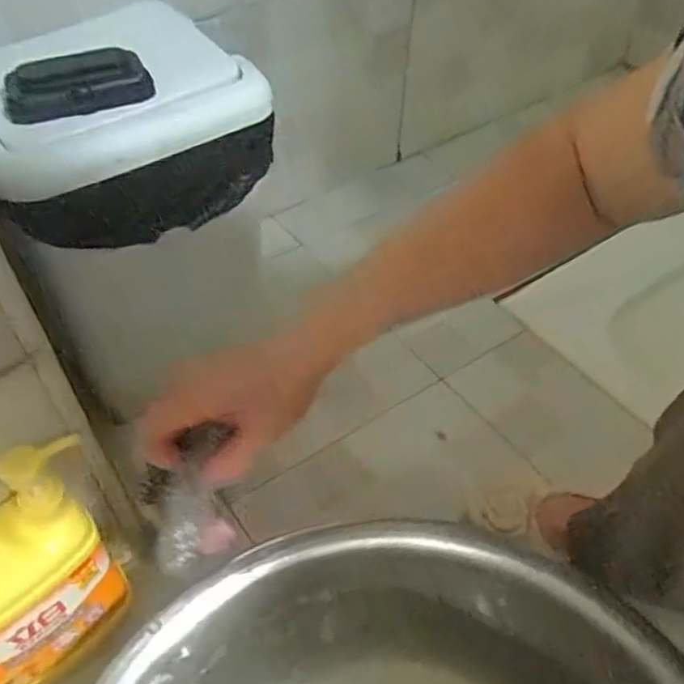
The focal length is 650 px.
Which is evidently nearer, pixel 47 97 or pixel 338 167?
pixel 47 97

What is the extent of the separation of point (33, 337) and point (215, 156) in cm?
23.4

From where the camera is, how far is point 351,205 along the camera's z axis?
1.063 metres

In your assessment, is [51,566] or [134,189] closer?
[51,566]

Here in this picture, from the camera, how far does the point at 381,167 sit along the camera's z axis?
41.69 inches

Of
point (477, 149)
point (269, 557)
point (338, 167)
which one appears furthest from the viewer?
point (477, 149)

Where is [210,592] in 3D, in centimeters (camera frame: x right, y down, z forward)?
(-9.6, 18.3, 45.6)

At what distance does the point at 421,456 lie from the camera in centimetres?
75.2

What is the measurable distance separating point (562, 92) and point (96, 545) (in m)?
1.085

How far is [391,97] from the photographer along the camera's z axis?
1.010 m

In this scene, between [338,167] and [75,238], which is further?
[338,167]

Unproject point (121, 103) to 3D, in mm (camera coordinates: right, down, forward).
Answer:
(-170, -184, 510)

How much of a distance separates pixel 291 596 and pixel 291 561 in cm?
3.9

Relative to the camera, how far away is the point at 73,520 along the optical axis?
450 millimetres

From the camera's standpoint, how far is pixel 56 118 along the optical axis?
496 mm

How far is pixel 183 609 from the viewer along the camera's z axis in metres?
0.447

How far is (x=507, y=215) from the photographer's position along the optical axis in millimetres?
897

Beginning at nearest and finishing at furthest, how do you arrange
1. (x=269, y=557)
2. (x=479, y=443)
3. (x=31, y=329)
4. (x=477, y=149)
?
(x=31, y=329) → (x=269, y=557) → (x=479, y=443) → (x=477, y=149)

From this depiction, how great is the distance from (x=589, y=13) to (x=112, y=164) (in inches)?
36.57

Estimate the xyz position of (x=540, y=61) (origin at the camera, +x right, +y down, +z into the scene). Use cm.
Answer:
(33.1, -46.5, 113.1)

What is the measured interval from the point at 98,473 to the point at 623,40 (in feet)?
3.590

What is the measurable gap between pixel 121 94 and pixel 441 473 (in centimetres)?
50.9

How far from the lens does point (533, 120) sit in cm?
118.4
